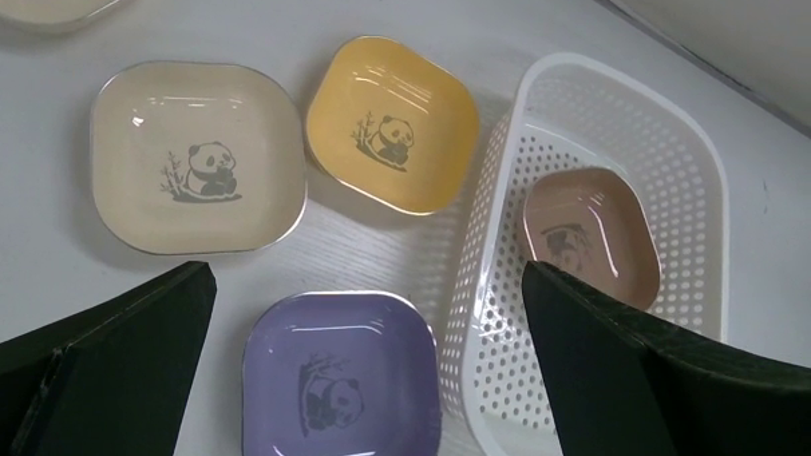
To get the white perforated plastic bin at (580,114) more centred, should the arm rotate the camera a bit right?
=> yes
Taking min over x of the image's centre point and the white perforated plastic bin at (580,114), which would be picked, the object or the centre?
=> the centre
